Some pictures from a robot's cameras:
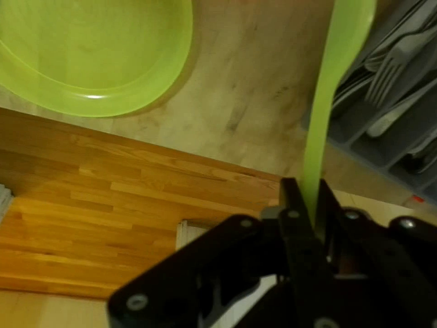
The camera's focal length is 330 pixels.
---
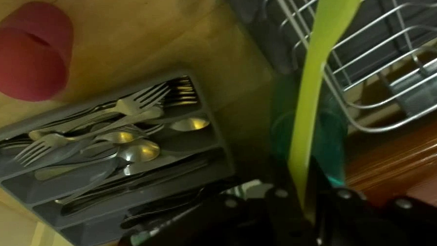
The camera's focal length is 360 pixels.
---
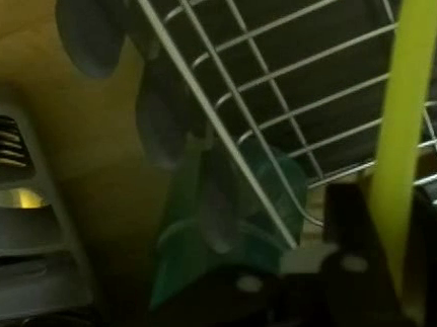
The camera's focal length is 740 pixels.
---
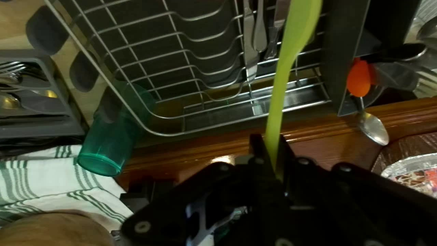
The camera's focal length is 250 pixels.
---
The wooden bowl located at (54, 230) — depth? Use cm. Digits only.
43.2
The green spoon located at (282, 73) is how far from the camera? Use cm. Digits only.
14.7
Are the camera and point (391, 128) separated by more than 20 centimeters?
Yes.
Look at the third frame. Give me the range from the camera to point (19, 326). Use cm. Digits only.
57.3
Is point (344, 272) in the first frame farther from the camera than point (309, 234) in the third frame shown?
No.
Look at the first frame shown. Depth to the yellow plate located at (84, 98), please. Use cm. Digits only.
32.7
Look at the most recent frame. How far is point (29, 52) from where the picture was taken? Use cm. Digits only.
39.2
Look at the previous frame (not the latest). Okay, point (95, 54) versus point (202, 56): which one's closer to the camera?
point (95, 54)
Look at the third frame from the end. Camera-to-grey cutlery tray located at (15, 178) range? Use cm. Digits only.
49.7
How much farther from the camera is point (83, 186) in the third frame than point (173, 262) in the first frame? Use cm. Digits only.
42.8
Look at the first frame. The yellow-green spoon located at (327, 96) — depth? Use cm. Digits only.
13.5
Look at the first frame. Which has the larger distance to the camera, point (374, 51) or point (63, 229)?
point (63, 229)
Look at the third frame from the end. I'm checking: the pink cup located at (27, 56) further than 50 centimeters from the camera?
No.
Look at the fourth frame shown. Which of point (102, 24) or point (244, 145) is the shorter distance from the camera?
point (102, 24)
